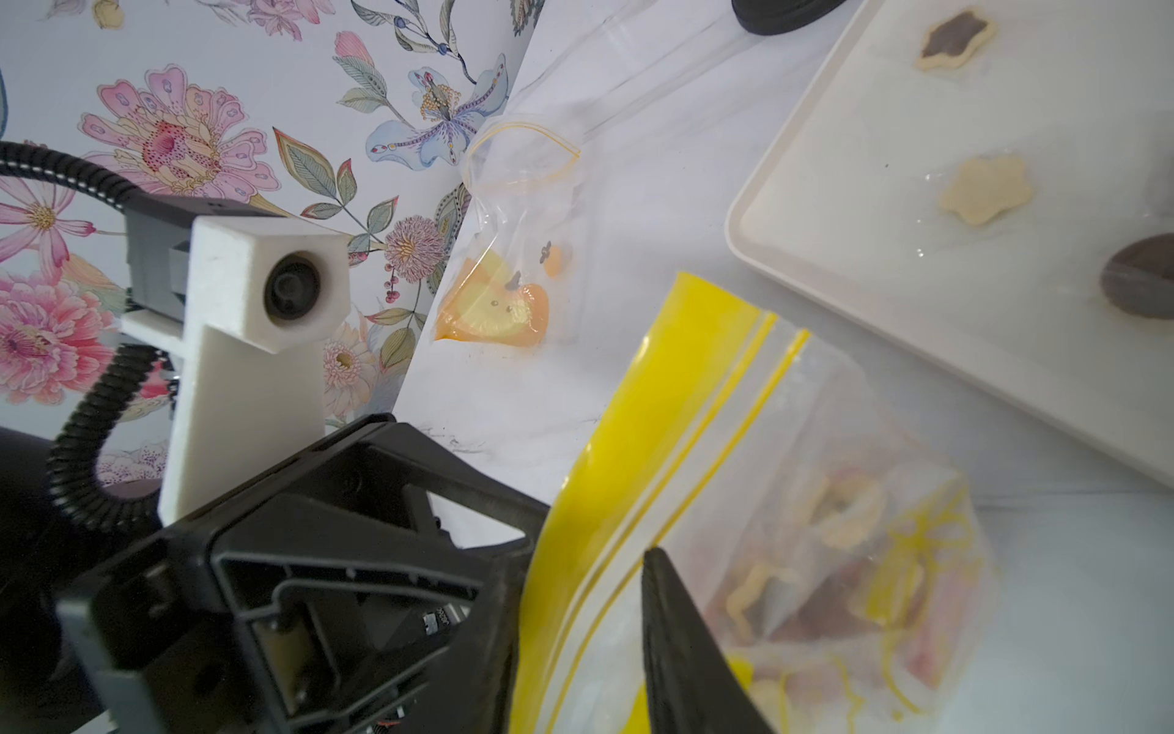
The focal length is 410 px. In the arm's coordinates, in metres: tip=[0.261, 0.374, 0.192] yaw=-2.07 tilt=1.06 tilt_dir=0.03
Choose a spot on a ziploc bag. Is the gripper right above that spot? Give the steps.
Ziploc bag: at (515, 292)
Where the gripper would land: (799, 559)
Error right in the image ~ -0.199 m
Error up in the image ~ 0.207 m
Image right, in the arm's axes = (cos(yaw), sin(yaw)) = (cos(-2.07), sin(-2.07)) = (-0.479, -0.878)
Image up, in the arm's axes = (-sin(yaw), cos(yaw)) = (0.878, -0.479)
Move = error right * image right + error up * image up = -0.199 * (-0.479, -0.878) + 0.207 * (0.878, -0.479) = (0.277, 0.076) m
New position = tip + move = (0.261, 0.374) + (0.277, 0.076) = (0.538, 0.450) m
Length of the move = sqrt(0.277**2 + 0.076**2) = 0.287 m
Lined up (within 0.02 m)? 0.287 >= 0.02, so no
